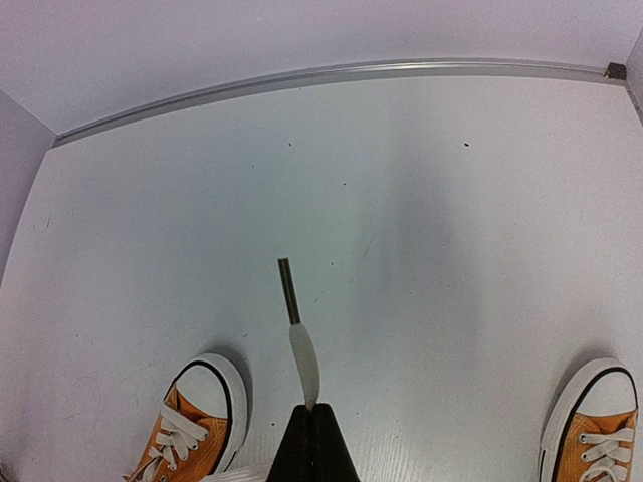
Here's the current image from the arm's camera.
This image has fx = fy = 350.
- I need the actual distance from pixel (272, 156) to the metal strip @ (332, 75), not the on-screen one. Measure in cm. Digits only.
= 15.1
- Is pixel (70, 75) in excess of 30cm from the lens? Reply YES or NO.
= YES.
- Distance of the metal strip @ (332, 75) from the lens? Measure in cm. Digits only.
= 44.3
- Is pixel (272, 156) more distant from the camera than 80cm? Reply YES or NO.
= NO.
